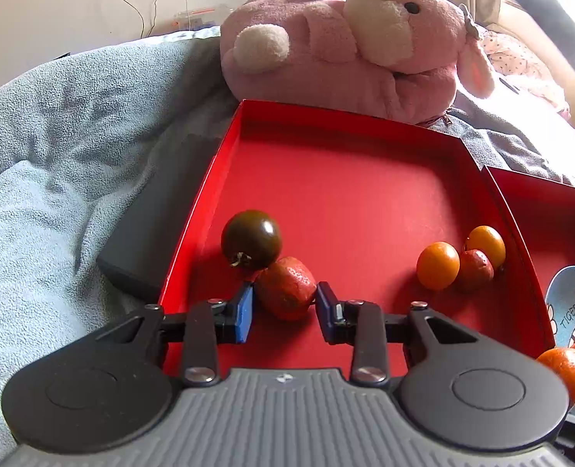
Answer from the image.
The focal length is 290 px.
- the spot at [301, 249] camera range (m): 0.199
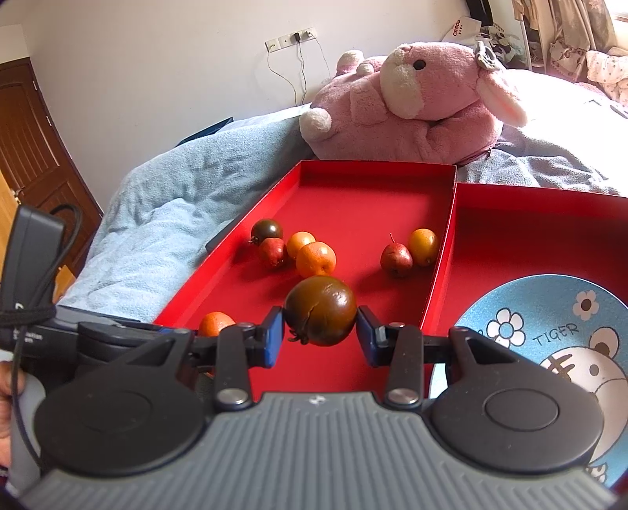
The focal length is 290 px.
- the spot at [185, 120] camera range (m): 1.861
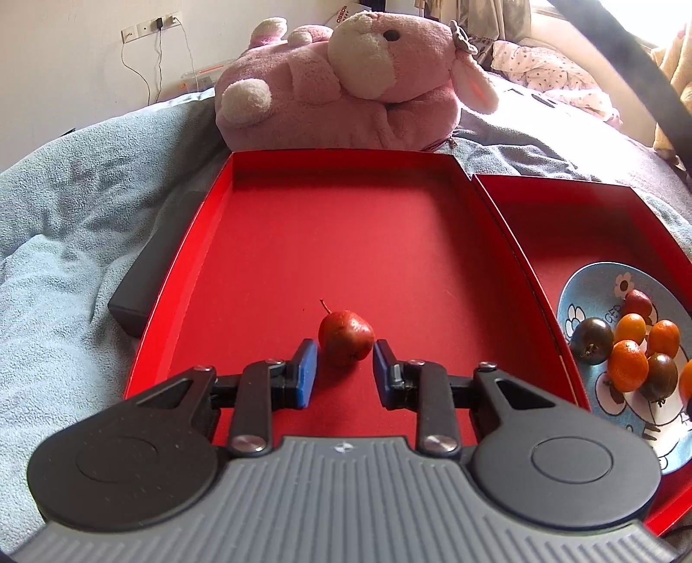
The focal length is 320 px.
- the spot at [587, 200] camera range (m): 0.287
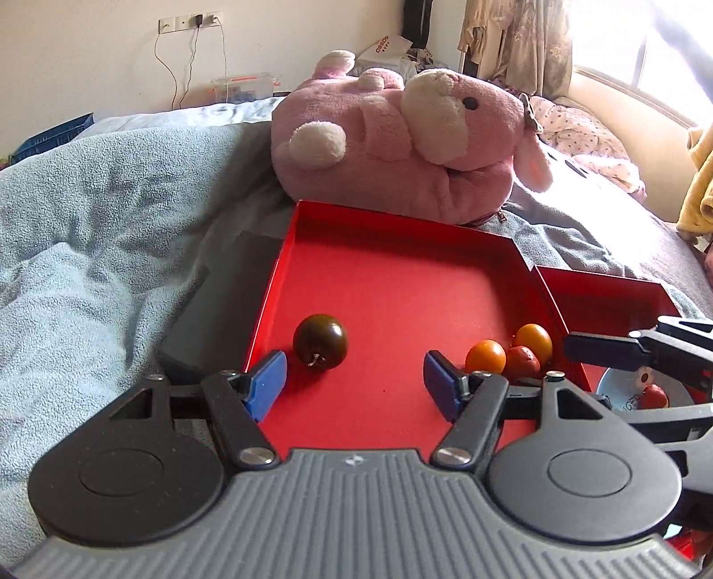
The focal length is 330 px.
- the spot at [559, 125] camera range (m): 1.545
